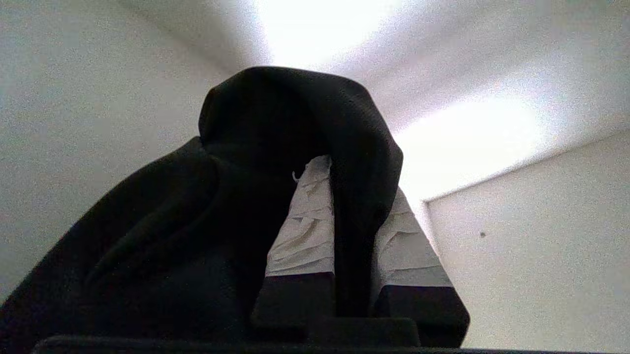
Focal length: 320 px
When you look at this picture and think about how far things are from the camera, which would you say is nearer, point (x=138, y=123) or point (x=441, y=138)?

Point (x=138, y=123).

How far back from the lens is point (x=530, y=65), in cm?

~41.9 centimeters.

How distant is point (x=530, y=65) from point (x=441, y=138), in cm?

~16.4 centimeters.

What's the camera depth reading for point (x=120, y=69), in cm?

~27.0 centimeters.

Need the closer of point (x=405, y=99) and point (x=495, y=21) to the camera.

Point (x=495, y=21).

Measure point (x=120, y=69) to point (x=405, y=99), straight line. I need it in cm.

~35.5 centimeters.

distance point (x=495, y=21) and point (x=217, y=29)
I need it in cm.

~31.5 centimeters.

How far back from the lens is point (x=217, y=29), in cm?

~34.7 centimeters.

